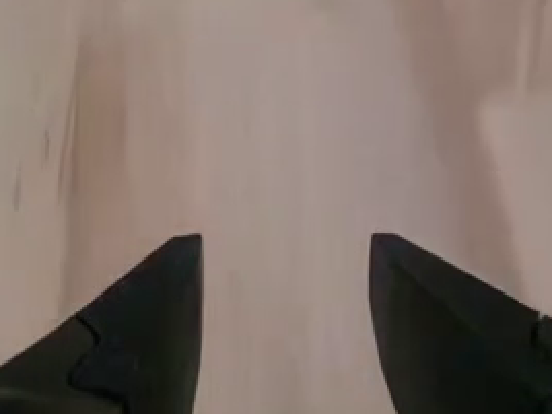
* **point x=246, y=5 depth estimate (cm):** 25.4
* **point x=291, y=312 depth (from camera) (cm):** 20.0
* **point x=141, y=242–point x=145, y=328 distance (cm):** 14.7
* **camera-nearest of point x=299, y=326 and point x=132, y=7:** point x=299, y=326
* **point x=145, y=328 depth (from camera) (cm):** 7.3
